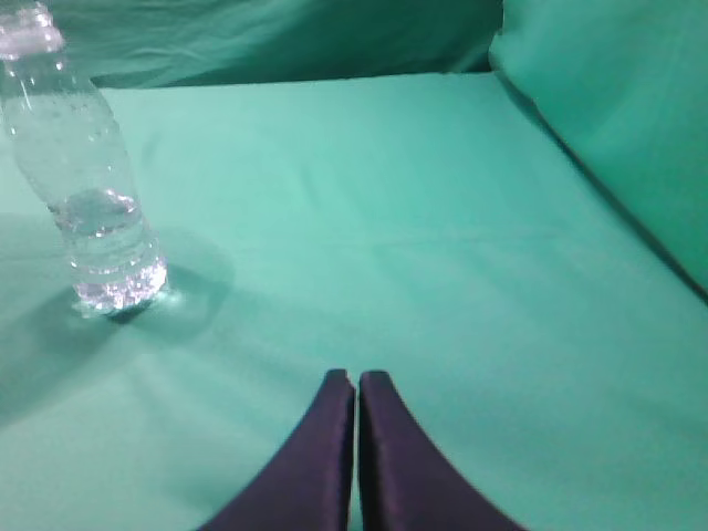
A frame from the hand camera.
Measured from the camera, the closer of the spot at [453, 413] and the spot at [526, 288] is the spot at [453, 413].
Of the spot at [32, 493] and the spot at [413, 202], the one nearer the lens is the spot at [32, 493].
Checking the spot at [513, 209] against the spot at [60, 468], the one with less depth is the spot at [60, 468].
